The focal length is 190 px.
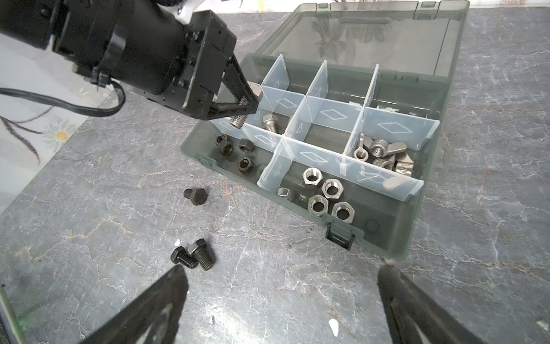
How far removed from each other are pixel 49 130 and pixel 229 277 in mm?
615

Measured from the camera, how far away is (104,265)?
295 mm

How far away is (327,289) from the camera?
204 mm

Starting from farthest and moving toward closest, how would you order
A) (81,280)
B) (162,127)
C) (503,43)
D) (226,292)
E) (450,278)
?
(162,127) → (81,280) → (503,43) → (226,292) → (450,278)

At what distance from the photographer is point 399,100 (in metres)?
0.266

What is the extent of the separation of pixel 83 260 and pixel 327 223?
39.0 centimetres

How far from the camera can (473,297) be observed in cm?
17.2

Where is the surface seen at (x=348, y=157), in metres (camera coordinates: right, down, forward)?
(0.071, -0.009, 0.198)

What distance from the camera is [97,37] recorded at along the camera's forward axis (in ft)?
0.349

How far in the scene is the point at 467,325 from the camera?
0.166m

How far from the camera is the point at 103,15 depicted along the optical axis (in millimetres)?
105

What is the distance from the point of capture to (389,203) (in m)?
0.220

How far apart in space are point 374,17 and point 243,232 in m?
0.423

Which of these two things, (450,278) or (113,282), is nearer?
(450,278)

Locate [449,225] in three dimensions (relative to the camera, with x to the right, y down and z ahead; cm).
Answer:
(17.5, 5.6, 19.9)

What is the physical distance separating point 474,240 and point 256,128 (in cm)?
25.5

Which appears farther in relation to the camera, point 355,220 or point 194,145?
point 194,145
